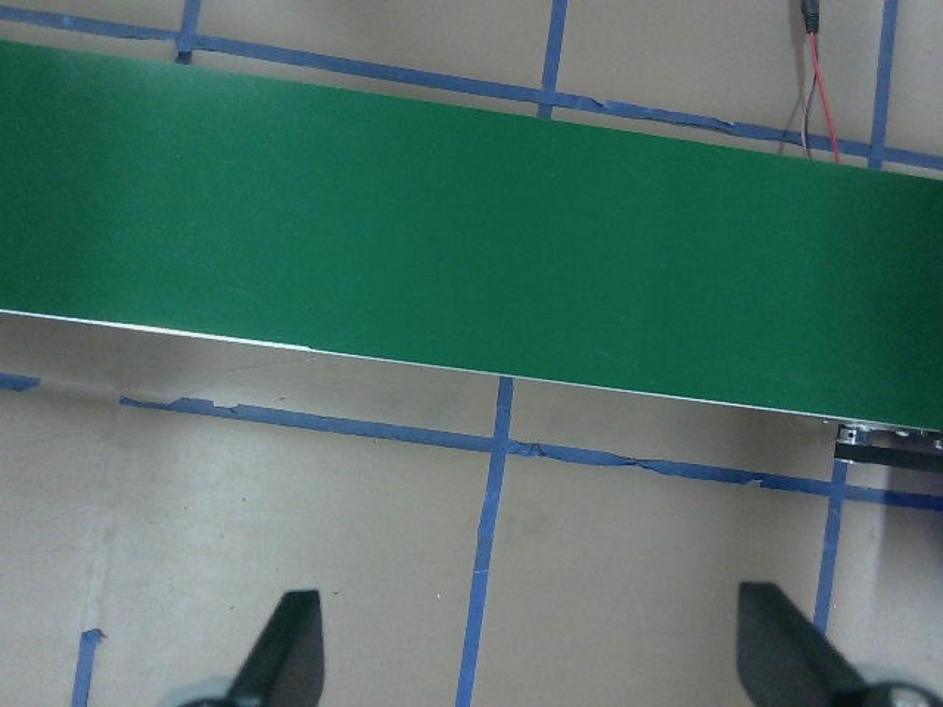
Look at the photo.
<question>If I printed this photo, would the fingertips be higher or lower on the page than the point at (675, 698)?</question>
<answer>higher</answer>
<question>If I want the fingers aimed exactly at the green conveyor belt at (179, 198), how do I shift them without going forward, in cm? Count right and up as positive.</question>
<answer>-17.9, +12.0</answer>
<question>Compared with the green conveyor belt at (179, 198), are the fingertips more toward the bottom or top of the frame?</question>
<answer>bottom</answer>
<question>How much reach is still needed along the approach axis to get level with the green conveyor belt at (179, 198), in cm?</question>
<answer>23.9</answer>
